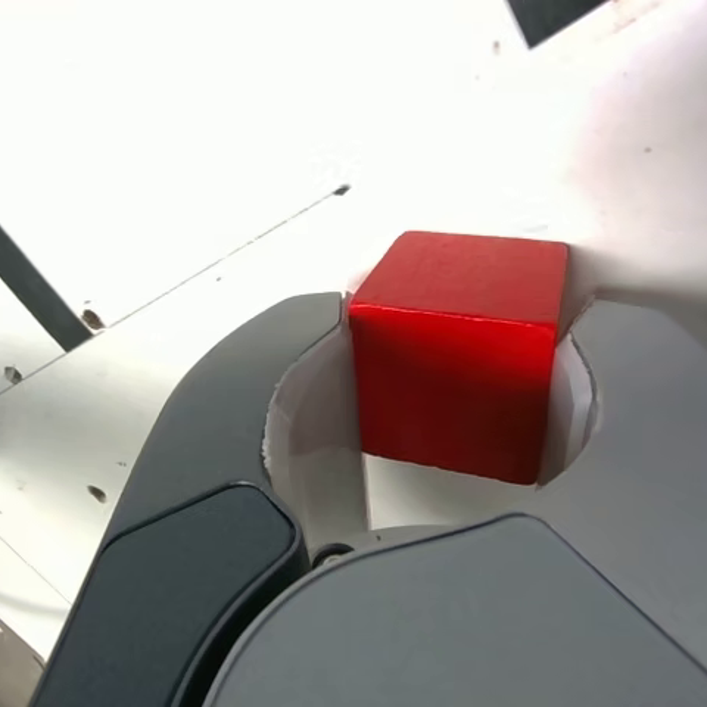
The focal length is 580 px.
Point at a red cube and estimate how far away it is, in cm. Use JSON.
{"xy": [455, 312], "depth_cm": 10.5}
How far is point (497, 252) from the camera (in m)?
0.129
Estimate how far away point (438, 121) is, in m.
0.128
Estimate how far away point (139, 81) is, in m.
0.148
